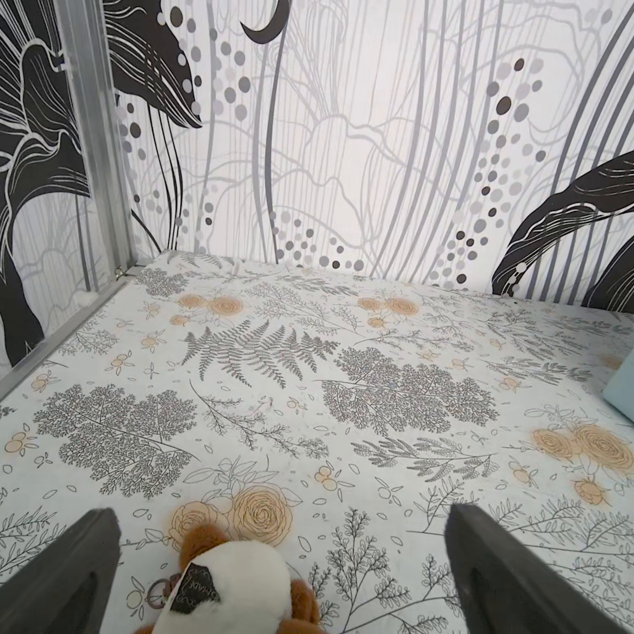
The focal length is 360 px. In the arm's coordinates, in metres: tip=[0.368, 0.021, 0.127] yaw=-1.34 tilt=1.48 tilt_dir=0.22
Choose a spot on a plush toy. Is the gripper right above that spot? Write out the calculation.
Plush toy: at (236, 593)
Spot straight below the gripper: below the image
Error right in the image ~ -0.009 m
Error up in the image ~ 0.020 m
Image right, in the arm's axes = (cos(yaw), sin(yaw)) = (cos(-1.34), sin(-1.34)) = (0.229, -0.973)
Image up, in the arm's axes = (-sin(yaw), cos(yaw)) = (0.973, 0.229)
Move = error right * image right + error up * image up = -0.009 * (0.229, -0.973) + 0.020 * (0.973, 0.229) = (0.017, 0.013) m
New position = tip + move = (0.368, 0.021) + (0.017, 0.013) = (0.385, 0.034) m
Length of the move = sqrt(0.017**2 + 0.013**2) = 0.021 m
Lined up (within 0.02 m)? 0.021 >= 0.02, so no
